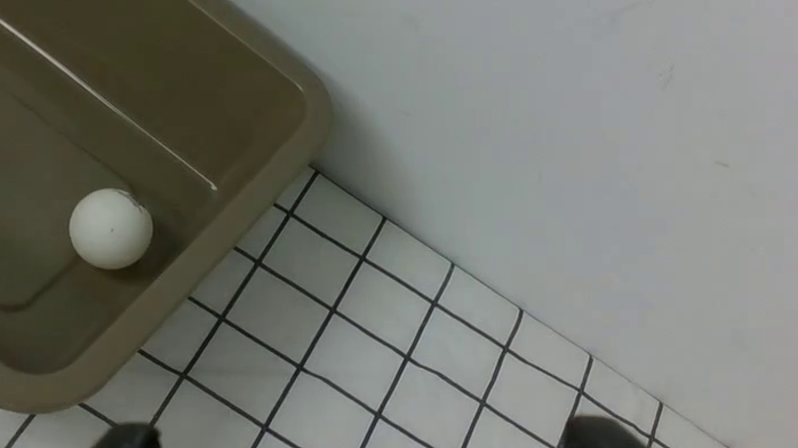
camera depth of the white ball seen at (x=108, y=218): 495 mm
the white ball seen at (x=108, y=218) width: 39 mm
